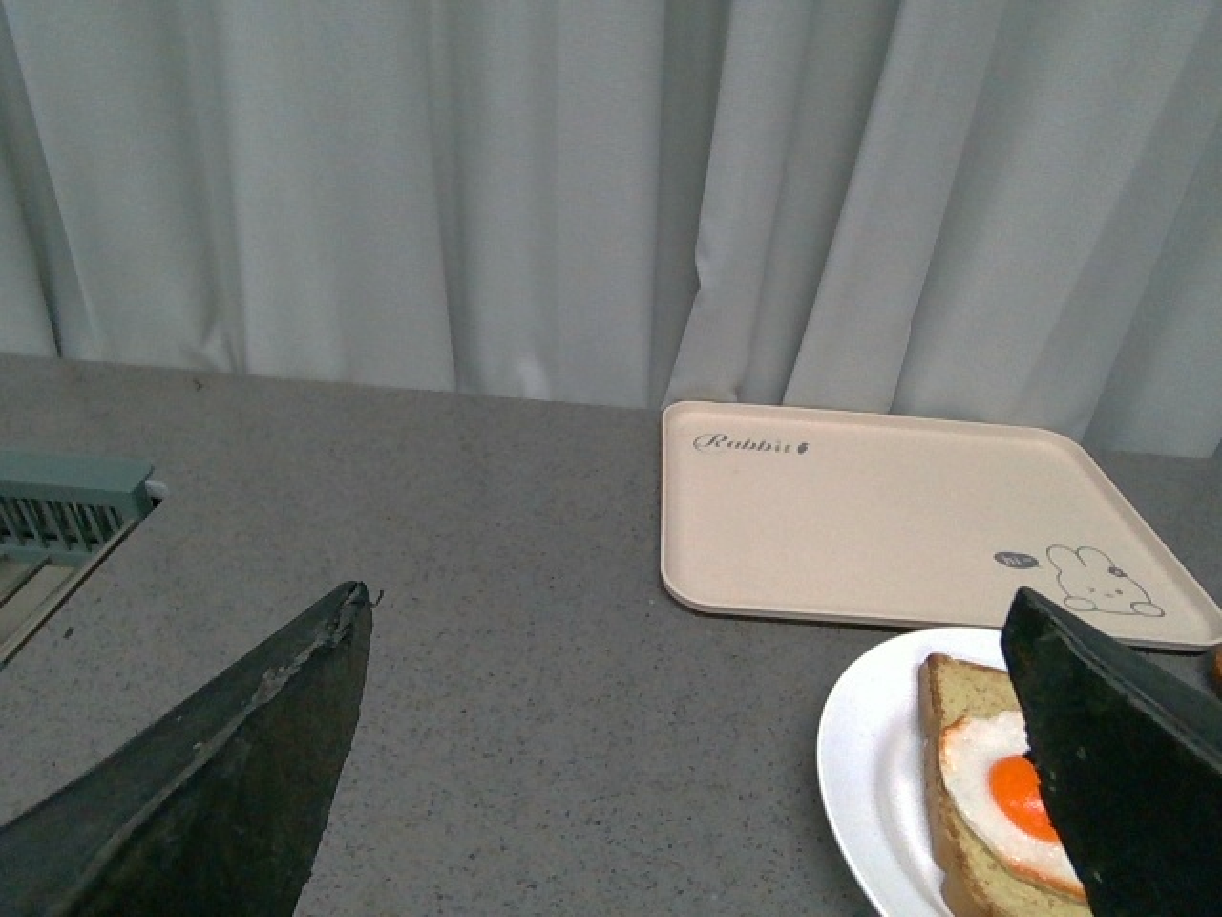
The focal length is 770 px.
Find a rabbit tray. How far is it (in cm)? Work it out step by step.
Location: (879, 505)
Edges: (660, 502), (1163, 543)
Size in pixels = √((1163 - 660)² + (543 - 502)²) = 505 px
True size ≈ 38.4 cm
Distance = focal length · true size / size in pixels = 770 · 38.4 / 505 = 58.6 cm
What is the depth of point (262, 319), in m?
0.685
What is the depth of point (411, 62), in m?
0.560
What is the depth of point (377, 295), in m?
0.665
